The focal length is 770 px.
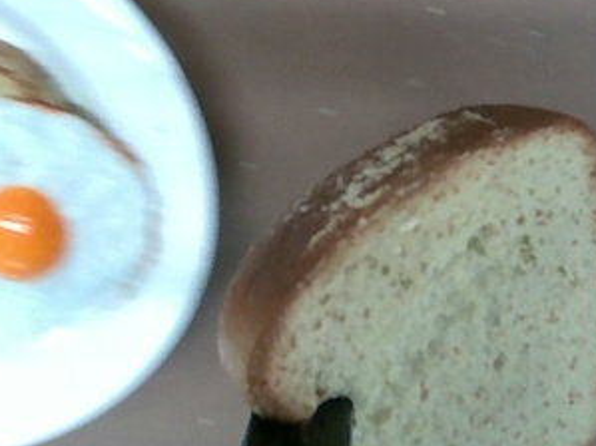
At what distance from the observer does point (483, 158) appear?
0.159 m

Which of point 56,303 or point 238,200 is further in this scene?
point 238,200

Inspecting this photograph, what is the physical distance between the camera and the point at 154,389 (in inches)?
14.16

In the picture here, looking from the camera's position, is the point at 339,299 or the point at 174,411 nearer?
the point at 339,299

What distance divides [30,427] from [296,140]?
6.09 inches

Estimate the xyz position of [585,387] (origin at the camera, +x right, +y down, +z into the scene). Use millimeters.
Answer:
(78, 44, 207)

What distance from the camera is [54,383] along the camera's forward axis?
12.38 inches

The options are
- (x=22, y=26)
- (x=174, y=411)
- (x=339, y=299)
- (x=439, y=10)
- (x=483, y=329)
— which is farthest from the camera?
(x=174, y=411)

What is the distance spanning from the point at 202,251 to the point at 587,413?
14.7cm

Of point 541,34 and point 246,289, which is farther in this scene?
point 541,34

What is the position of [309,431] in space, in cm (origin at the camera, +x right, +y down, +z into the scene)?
(0.3, 3.8, 14.7)

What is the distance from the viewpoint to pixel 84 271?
11.44 inches

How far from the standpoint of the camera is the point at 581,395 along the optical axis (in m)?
0.207

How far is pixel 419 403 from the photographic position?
0.571 feet

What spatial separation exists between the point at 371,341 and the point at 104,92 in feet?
0.511

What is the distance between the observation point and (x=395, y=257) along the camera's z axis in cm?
15.5

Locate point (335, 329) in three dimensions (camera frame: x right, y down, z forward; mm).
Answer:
(8, 21, 153)

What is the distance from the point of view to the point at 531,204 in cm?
17.0

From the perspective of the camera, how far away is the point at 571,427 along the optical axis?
21.0cm

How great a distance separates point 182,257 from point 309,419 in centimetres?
15.1

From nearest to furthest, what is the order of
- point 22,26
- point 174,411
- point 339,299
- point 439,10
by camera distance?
point 339,299 → point 22,26 → point 439,10 → point 174,411

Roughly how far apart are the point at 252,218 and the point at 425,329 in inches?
6.59

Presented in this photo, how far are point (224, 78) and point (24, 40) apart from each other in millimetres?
72
